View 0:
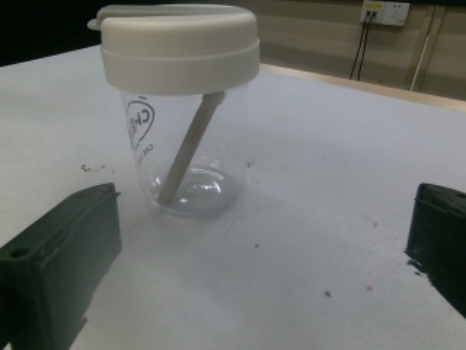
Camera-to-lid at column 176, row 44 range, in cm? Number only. 13.3
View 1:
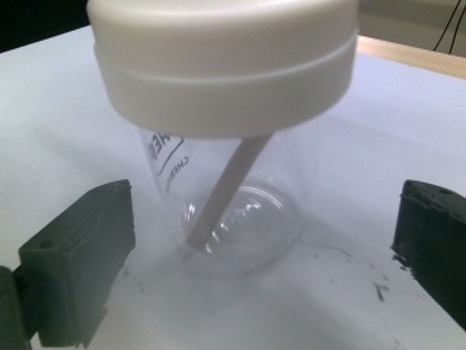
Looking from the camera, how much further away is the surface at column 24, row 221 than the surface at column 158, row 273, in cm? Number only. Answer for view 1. 3.0
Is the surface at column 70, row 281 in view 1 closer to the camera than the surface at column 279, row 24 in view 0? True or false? true
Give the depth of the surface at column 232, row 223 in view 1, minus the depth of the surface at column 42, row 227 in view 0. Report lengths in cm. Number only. 10.3
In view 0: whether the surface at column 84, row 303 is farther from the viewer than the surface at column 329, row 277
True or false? false
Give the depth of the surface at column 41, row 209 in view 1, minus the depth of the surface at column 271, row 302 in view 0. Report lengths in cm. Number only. 3.2
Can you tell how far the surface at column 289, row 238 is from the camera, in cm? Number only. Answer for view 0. 19.0
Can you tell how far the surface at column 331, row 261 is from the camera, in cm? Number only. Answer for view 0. 17.6
